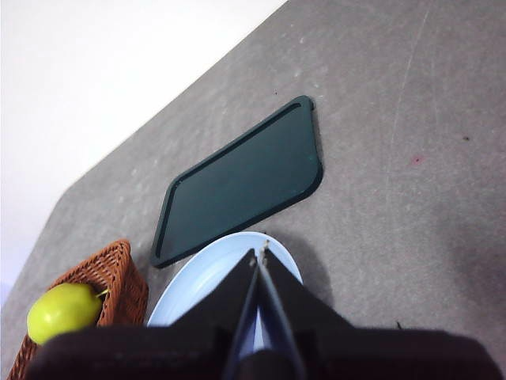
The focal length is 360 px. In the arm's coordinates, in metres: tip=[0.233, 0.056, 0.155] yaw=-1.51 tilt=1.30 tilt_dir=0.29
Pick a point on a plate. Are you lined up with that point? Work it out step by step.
Plate: at (202, 279)
Where the gripper would land if lowered straight down: below the picture
Gap right in the picture ≈ -0.180 m
Gap up in the picture ≈ 0.138 m
Picture right, in the arm's axes = (cos(yaw), sin(yaw)) = (cos(-1.51), sin(-1.51)) = (0.061, -0.998)
Picture up, in the arm's axes = (-sin(yaw), cos(yaw)) = (0.998, 0.061)
Move = gap right × picture right + gap up × picture up = -0.180 × (0.061, -0.998) + 0.138 × (0.998, 0.061) = (0.127, 0.188) m
Target = tip + move = (0.233, 0.056) + (0.127, 0.188) = (0.360, 0.244) m
Distance to move = √(0.127² + 0.188²) = 0.227 m
Lined up (within 0.02 m)? 0.227 ≥ 0.02, so no
